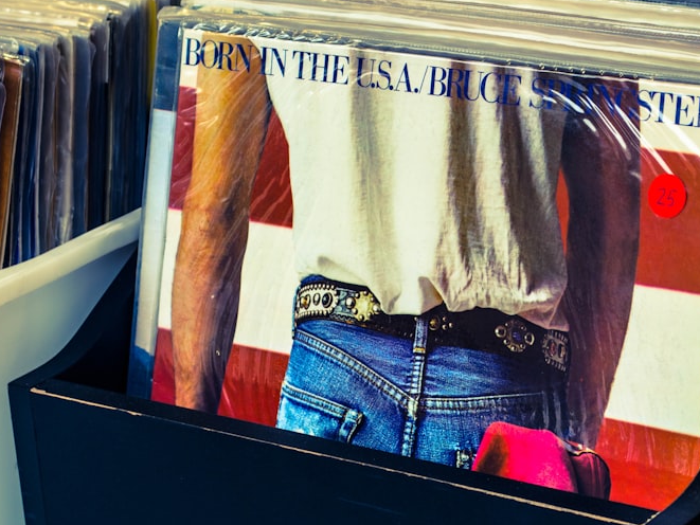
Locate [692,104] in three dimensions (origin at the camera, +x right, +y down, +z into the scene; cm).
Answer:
(19, -9, 64)

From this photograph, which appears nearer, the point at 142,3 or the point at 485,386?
the point at 485,386

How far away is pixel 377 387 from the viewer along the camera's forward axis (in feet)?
2.39

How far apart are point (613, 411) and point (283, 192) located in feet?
0.80

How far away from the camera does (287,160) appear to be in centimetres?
74

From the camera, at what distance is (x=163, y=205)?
0.78 metres

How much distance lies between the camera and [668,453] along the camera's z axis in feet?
2.23

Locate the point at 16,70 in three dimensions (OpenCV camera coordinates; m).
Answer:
(-0.22, -0.12, 0.75)

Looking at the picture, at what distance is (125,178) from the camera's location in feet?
2.88

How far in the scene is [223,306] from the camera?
77 centimetres

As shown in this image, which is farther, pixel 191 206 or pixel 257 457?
pixel 191 206

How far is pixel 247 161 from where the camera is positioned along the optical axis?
2.46 feet

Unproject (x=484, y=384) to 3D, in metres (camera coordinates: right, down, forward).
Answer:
(0.08, 0.07, 0.71)

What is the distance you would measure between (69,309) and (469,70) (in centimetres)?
32

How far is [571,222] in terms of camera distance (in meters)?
0.68

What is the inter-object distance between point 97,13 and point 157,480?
1.10 ft

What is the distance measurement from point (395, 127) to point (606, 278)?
153 mm

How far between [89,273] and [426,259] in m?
0.24

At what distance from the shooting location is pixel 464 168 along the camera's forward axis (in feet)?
2.27

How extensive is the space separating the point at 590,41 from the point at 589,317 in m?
0.16
